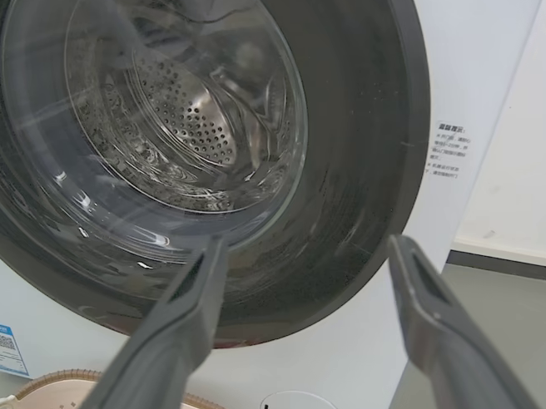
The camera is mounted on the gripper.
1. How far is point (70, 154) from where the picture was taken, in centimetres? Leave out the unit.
45.6
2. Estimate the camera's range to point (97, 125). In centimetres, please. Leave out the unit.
45.1
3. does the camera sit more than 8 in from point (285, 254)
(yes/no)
Yes.
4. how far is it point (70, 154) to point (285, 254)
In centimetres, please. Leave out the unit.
25.8
